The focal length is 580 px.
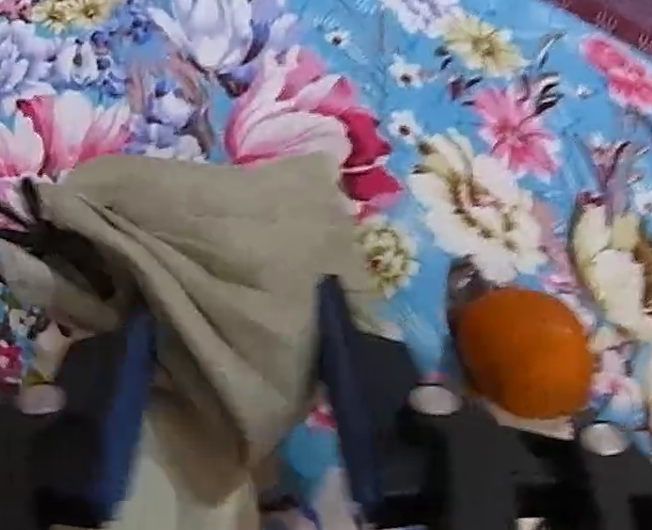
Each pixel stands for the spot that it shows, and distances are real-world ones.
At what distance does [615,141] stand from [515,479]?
16.2cm

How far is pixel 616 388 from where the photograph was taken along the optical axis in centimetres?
15.3

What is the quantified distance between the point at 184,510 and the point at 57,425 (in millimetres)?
38

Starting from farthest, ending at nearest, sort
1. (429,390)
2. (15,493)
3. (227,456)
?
(227,456), (429,390), (15,493)

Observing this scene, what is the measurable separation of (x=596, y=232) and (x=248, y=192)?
0.115 m

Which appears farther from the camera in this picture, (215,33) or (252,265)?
(215,33)

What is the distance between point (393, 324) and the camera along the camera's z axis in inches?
6.01

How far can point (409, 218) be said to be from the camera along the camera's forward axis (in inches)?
6.54

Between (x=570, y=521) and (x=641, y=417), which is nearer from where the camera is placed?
(x=570, y=521)

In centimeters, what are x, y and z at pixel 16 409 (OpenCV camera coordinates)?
(-4.3, 2.3, 7.4)

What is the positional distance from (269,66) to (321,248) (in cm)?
8.1

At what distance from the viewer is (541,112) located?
7.61 inches

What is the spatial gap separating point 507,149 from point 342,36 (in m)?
0.070

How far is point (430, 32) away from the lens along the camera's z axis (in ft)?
0.657

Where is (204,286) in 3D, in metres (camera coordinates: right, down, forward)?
(-0.024, 0.005, 0.115)

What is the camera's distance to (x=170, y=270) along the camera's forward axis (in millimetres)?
116

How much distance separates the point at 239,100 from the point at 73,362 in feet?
0.366

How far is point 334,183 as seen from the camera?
5.95 inches

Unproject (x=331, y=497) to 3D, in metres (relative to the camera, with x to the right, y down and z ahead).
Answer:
(0.003, 0.055, 0.129)

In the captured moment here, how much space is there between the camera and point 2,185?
0.144 meters

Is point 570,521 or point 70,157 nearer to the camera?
point 570,521

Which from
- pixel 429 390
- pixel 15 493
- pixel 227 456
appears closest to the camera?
pixel 15 493

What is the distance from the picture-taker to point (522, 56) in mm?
203
